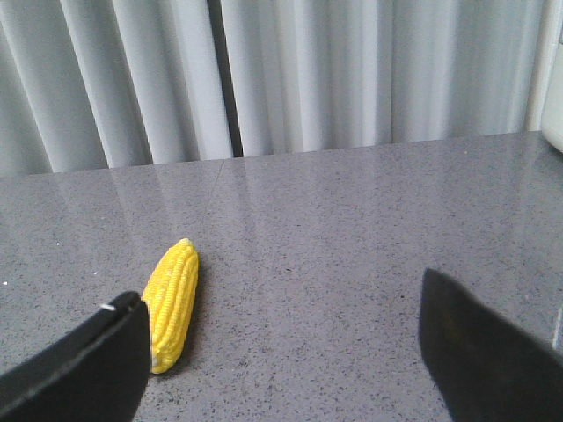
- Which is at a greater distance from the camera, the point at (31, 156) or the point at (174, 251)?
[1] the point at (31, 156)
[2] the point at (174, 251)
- 1
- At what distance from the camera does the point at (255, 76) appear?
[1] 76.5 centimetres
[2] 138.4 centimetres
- 1
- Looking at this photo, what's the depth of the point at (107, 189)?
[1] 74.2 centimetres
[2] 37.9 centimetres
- 1
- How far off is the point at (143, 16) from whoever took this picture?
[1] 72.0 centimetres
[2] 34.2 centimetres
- 1
